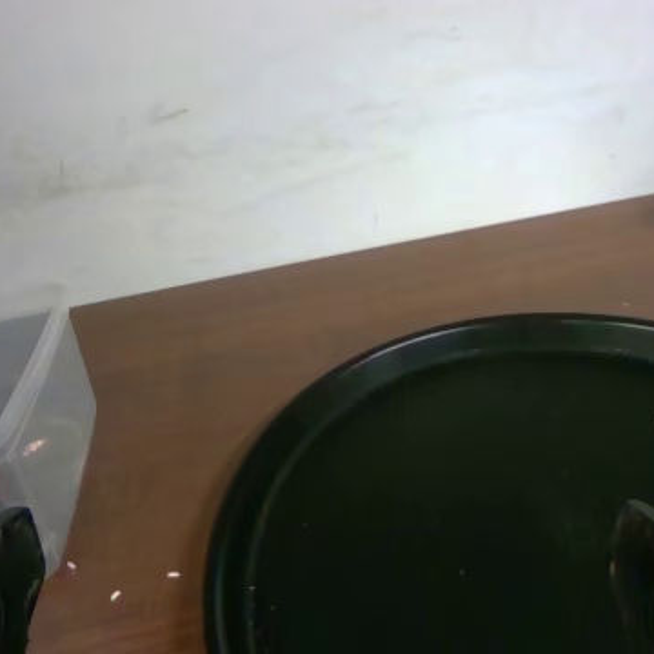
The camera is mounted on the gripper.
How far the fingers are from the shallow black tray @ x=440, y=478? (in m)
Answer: 0.248
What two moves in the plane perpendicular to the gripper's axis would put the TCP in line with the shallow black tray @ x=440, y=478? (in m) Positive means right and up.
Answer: [0.061, -0.149]
